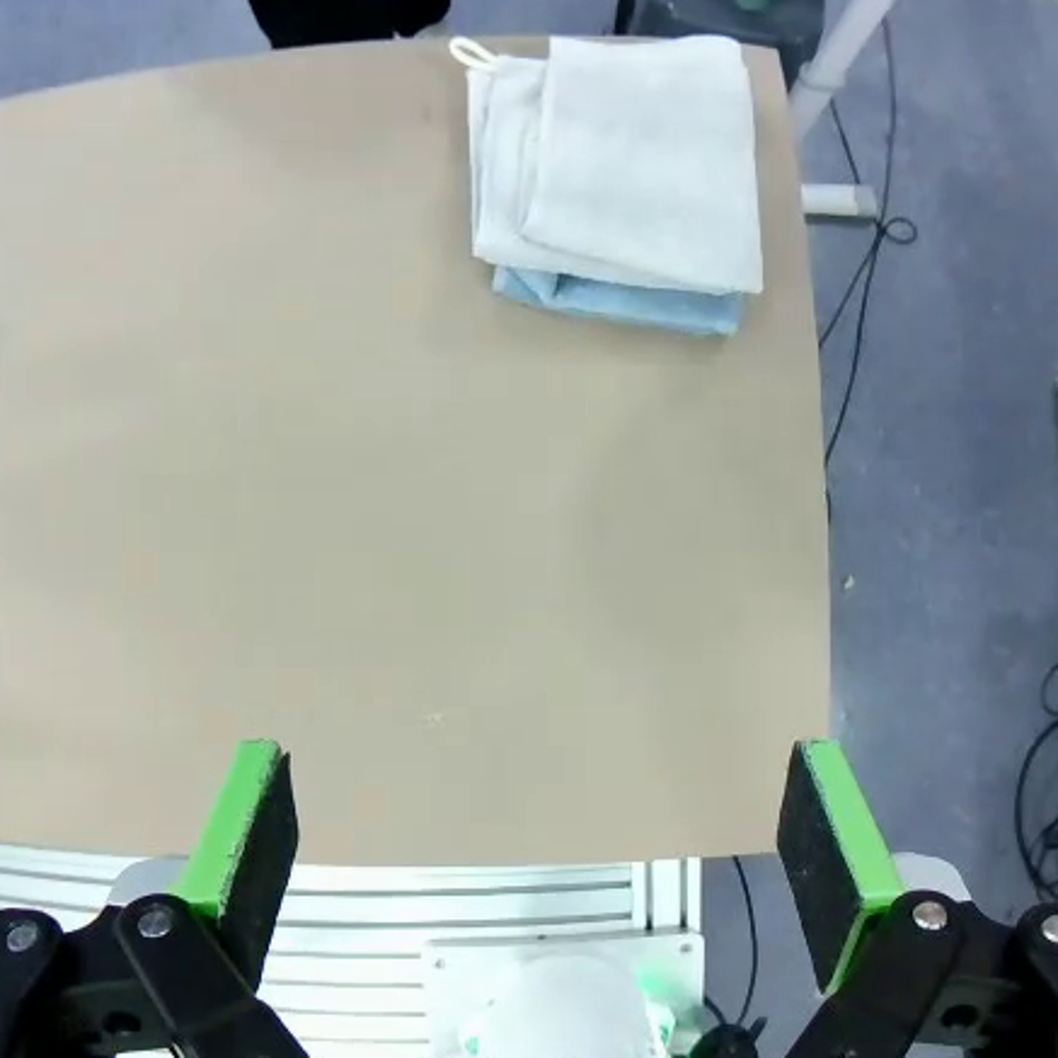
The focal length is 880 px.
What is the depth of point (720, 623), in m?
0.574
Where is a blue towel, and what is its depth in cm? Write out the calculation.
Pixel: (621, 303)
Opposite edges: (495, 287), (740, 318)
Size in pixels = √((740 - 495)² + (318 - 287)²) = 247 px
True size ≈ 16.5 cm
Depth = focal length · true size / size in pixels = 880 · 16.5 / 247 = 58.8 cm
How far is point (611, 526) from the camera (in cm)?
57.6
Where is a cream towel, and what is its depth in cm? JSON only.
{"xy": [621, 156], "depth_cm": 55.0}
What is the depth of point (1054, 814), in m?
1.441
